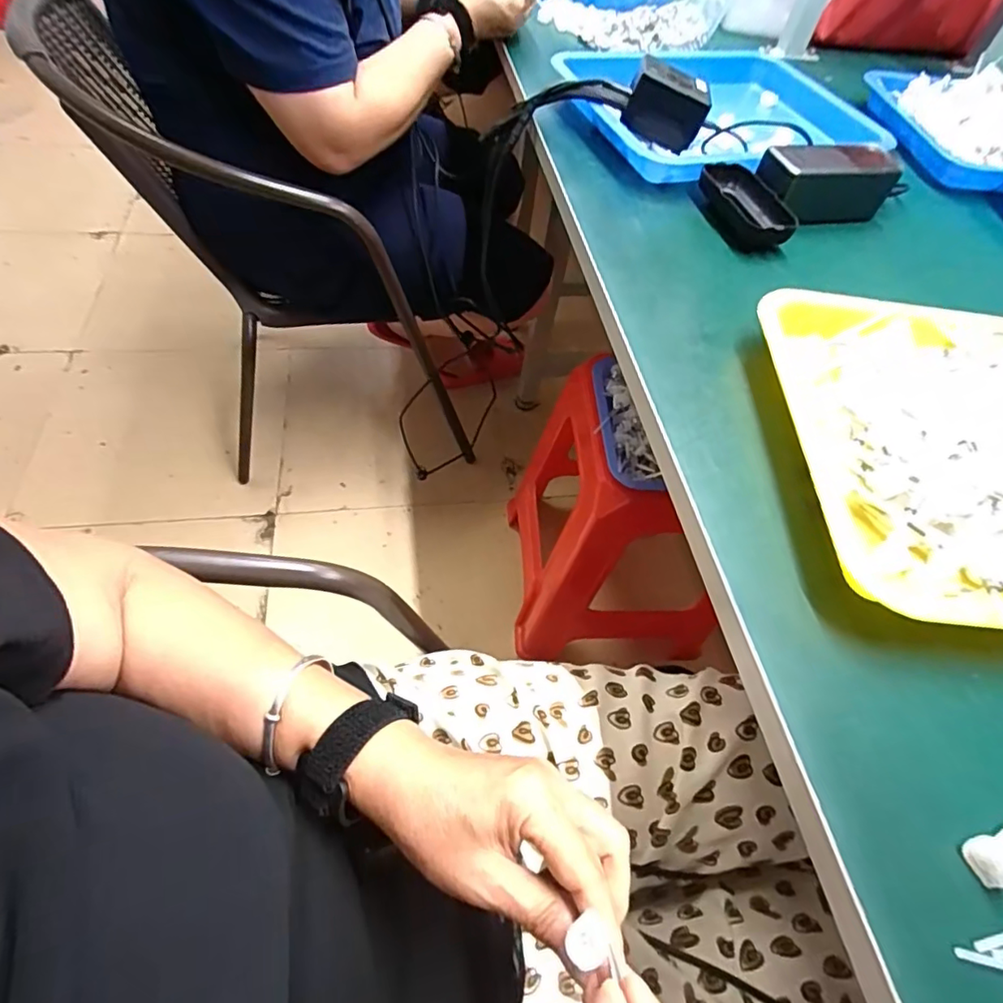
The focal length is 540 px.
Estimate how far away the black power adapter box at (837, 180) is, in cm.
52.5
